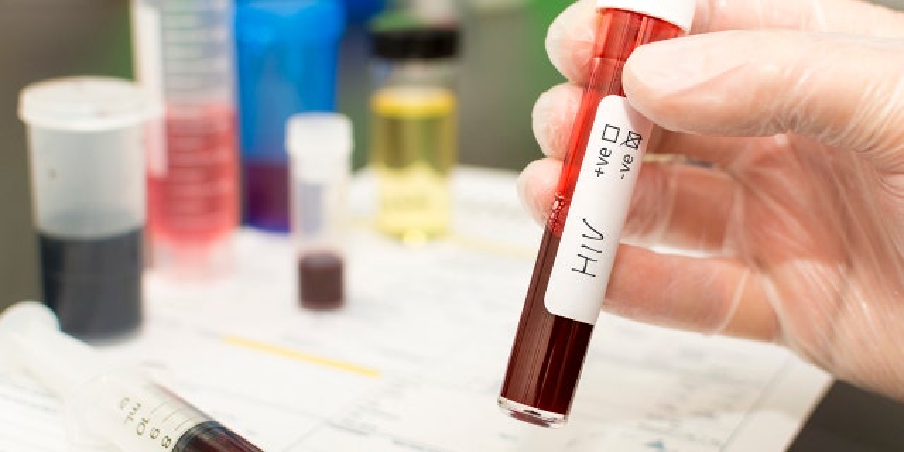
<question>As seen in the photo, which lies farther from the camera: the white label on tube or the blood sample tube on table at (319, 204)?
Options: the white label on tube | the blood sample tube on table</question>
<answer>the blood sample tube on table</answer>
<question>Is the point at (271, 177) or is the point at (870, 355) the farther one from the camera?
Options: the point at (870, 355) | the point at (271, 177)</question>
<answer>the point at (271, 177)</answer>
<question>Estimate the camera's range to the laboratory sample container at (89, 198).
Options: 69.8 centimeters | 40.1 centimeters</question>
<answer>40.1 centimeters</answer>
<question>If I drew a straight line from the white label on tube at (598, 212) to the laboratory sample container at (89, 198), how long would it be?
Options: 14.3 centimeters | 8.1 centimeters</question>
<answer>14.3 centimeters</answer>
